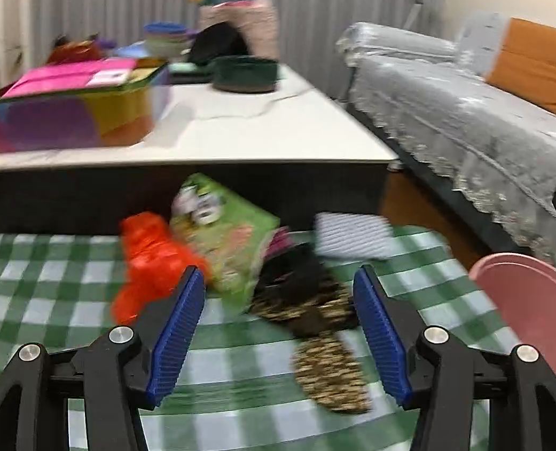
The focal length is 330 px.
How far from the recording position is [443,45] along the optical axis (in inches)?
61.47

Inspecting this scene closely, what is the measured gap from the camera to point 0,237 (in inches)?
12.56

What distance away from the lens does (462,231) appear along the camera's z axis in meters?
0.97

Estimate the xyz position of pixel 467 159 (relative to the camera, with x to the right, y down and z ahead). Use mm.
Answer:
(568, -183, 853)

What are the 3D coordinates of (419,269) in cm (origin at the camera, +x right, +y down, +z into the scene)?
(16.6, 5.5, 36.1)

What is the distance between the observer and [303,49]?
196.2 cm

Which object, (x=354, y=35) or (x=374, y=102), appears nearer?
(x=374, y=102)

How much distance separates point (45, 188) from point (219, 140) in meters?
0.22

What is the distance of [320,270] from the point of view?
0.953ft

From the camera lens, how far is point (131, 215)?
1.152 feet

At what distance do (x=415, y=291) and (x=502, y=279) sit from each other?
0.25 meters

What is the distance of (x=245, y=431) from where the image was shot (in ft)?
0.68

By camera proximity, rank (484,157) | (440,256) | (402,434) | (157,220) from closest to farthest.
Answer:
(402,434) < (157,220) < (440,256) < (484,157)

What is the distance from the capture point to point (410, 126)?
1141 millimetres

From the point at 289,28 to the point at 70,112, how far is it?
1.96m

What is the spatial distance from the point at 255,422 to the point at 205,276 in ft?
0.48

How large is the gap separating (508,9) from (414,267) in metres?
1.88

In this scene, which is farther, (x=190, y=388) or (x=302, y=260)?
(x=302, y=260)

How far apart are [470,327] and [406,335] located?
0.928 feet

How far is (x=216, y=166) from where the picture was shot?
13.23 inches

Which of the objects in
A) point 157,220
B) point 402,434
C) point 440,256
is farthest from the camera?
point 440,256

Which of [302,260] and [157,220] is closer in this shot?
[302,260]

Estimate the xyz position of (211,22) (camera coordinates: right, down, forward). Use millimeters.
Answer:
(-176, -518, 719)
